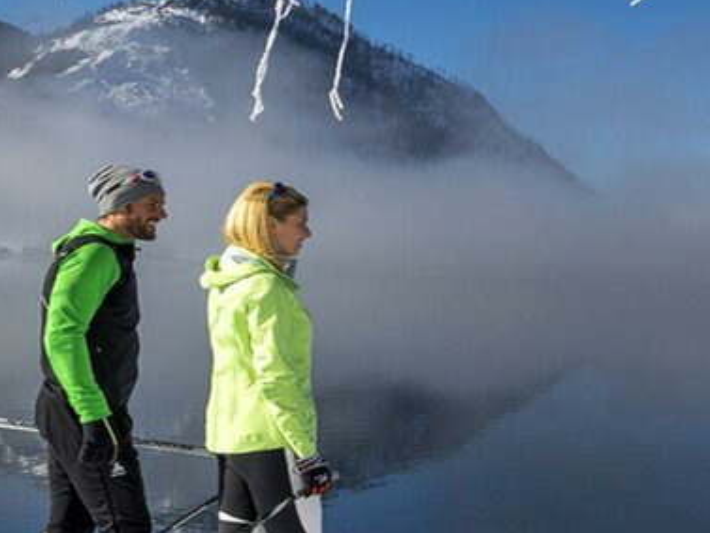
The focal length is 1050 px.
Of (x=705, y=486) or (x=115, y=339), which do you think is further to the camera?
(x=705, y=486)

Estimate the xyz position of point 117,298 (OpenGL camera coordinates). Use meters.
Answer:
(-0.94, -0.13, -4.29)

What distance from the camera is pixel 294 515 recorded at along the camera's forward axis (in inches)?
156

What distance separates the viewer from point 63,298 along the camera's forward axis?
13.5 feet

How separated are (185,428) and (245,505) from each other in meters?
27.6

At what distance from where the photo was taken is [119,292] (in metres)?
4.30

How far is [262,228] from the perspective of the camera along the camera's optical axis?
3.93 meters

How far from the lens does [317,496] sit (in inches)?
157

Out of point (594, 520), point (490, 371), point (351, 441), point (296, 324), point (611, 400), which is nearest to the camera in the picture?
point (296, 324)

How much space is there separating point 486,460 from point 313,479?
24977 millimetres

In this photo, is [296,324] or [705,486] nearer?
[296,324]

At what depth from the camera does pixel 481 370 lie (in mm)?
52626

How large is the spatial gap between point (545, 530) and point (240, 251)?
17.4m

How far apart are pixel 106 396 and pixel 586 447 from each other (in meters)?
27.5

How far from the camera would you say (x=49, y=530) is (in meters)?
4.42

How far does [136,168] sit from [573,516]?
18597mm

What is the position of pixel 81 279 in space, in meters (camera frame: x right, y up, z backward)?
(-1.04, -0.05, -4.14)

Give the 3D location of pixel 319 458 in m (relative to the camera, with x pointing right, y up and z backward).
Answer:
(-0.13, -0.71, -3.93)

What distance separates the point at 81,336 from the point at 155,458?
22502mm

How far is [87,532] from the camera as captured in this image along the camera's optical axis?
4459 millimetres

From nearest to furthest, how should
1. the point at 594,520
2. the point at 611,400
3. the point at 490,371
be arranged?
the point at 594,520
the point at 611,400
the point at 490,371

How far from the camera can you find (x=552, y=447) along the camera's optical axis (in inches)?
1193
